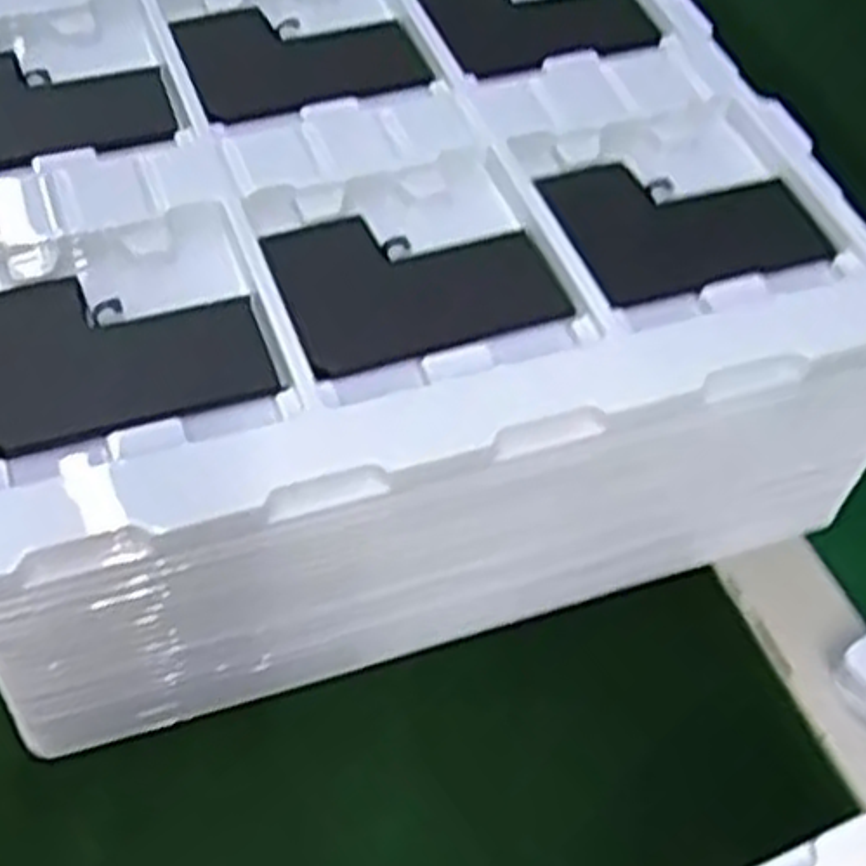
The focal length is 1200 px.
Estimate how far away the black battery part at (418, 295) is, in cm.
40.5
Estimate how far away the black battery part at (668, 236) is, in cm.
43.0
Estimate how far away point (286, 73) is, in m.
0.472
